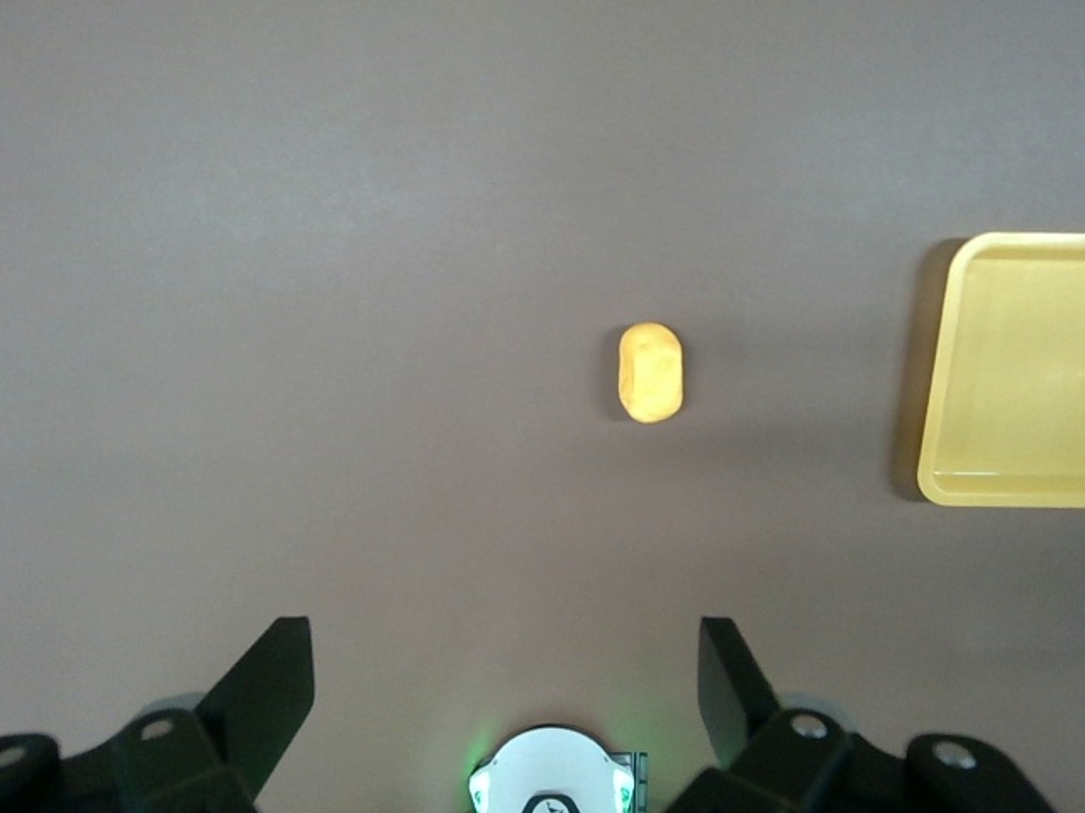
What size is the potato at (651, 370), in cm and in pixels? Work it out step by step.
Real size ≈ 9.3 cm
Opposite edges: (651, 322), (651, 422)
Apparent size = 422 - 322 = 100 px
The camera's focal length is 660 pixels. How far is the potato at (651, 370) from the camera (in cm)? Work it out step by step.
Distance = focal length × real size / apparent size = 660 × 9.3 / 100 = 61.4 cm
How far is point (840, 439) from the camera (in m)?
0.66
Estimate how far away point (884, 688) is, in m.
0.72
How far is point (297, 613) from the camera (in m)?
0.72
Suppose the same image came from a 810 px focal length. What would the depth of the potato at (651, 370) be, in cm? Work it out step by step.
Distance = focal length × real size / apparent size = 810 × 9.3 / 100 = 75.3 cm
